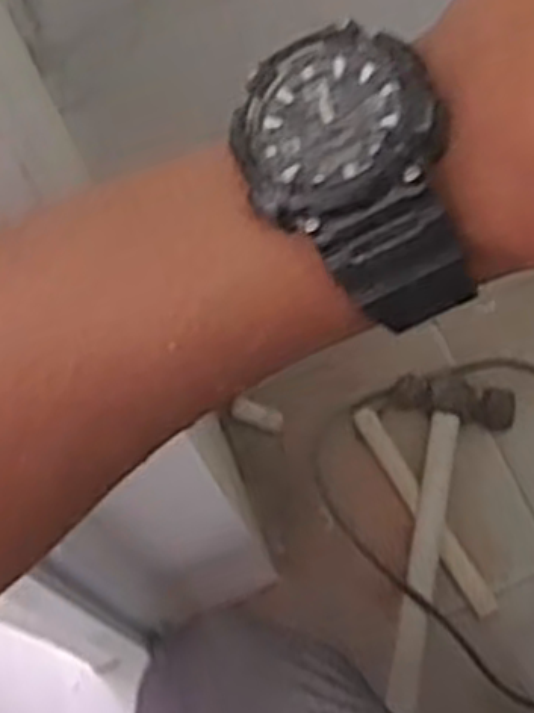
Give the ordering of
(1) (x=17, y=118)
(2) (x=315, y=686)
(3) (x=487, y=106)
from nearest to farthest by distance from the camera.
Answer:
(3) (x=487, y=106) → (1) (x=17, y=118) → (2) (x=315, y=686)

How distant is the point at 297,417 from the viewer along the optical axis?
1.03m

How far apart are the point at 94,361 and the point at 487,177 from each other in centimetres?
9.4

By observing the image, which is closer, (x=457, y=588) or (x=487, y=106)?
(x=487, y=106)

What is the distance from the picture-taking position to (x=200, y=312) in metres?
0.24

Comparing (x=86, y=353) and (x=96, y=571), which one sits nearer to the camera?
(x=86, y=353)

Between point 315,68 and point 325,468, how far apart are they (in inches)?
30.98

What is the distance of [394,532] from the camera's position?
3.210 ft

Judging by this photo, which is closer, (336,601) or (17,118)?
(17,118)

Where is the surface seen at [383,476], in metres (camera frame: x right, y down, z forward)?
(0.107, 0.108, 1.007)

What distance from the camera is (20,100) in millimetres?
526

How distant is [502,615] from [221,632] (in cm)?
30.1

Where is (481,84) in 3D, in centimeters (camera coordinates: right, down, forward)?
(4.5, -5.7, 22.3)

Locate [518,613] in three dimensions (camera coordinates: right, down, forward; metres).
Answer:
(0.217, 0.220, 0.958)

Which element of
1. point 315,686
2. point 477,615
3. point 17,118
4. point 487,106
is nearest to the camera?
point 487,106

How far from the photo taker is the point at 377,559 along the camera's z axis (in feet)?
3.16

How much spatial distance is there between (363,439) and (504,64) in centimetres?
81.3

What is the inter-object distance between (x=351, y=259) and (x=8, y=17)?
344 mm

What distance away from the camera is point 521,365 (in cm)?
103.2

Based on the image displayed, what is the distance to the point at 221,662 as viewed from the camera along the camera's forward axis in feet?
2.46

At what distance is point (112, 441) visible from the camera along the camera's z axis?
0.869 feet

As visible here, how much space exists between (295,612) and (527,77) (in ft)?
2.69

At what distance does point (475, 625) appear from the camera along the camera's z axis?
951 millimetres
